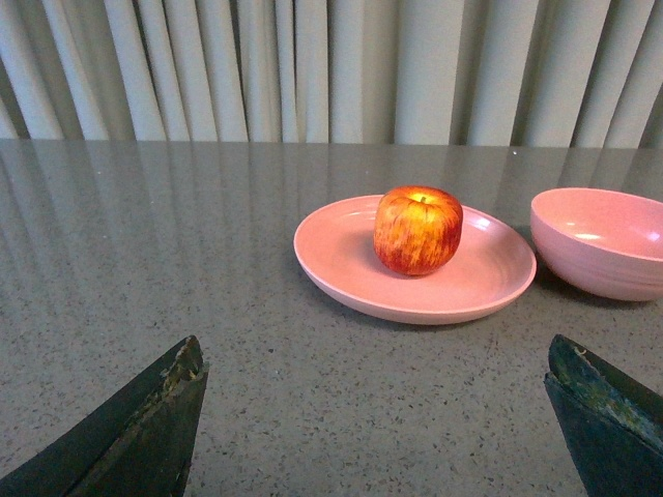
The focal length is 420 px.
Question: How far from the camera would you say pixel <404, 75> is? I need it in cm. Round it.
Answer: 67

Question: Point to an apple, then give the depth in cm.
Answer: <418, 231>, 30 centimetres

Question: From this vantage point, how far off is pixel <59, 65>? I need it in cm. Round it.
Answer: 68

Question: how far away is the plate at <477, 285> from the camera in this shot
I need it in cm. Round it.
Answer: 33

